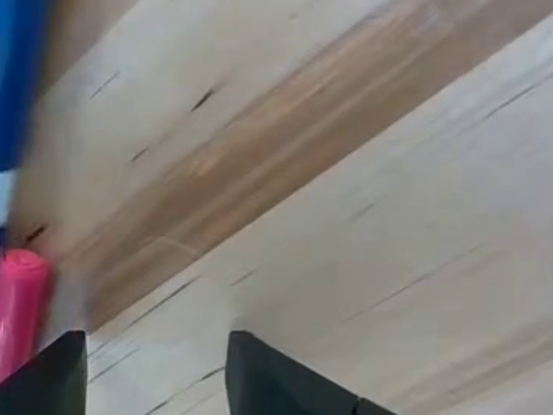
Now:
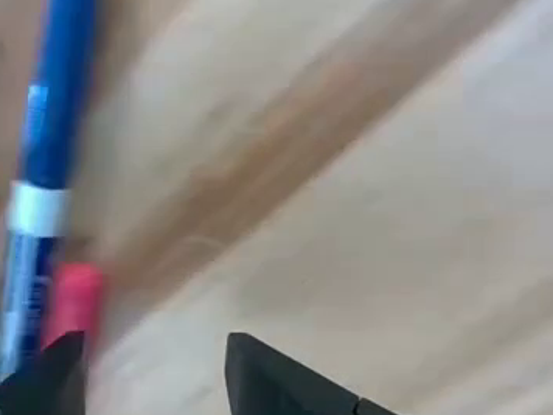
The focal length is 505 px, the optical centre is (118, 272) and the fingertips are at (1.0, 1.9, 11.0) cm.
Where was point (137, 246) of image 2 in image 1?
[95, 243]
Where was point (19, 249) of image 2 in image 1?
out of view
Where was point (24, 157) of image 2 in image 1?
out of view
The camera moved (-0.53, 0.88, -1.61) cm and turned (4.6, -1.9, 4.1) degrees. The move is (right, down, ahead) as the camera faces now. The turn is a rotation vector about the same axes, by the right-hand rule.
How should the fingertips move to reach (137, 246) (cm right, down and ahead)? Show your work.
In image 1: (95, 243)
Lens distortion: small
Corrected for the turn = (95, 243) rotated by (-4.6, 1.9, -4.1) degrees = (111, 285)
Disparity in y = 285 - 246 = 39 px
Pixels from centre = 285 - 272 = 13 px
Depth = (focal length * move down - pixels from centre * move ahead) / disparity = (505 * 0.88 - 13 * (-1.61)) / 39 = (444.4 - (-20.93)) / 39 = 465.33 / 39 = 11.9 cm
Right of the camera = (x - centre x) * depth / focal length = (137 - 118) * 11.9 / 505 = 0.4 cm
Down from the camera = (y - centre y) * depth / focal length = (246 - 272) * 11.9 / 505 = -0.6 cm
Offset = (right, down, depth) - fingertips = (0.4, -0.6, 11.9) - (1.0, 1.9, 11.0) = (-0.6, -2.5, 0.9) cm
Between the fingers? no
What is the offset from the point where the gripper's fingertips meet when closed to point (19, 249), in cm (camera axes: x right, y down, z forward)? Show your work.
In image 1: out of view, so can't triangulate
Estimated depth ~ 11.5 cm
Right of the camera = (x - centre x) * depth / focal length = (19 - 118) * 11.5 / 505 = -2.3 cm
Down from the camera = (y - centre y) * depth / focal length = (249 - 272) * 11.5 / 505 = -0.5 cm
Offset = (right, down, depth) - fingertips = (-2.3, -0.5, 11.5) - (1.0, 1.9, 11.0) = (-3.3, -2.4, 0.5) cm
Between the fingers? no
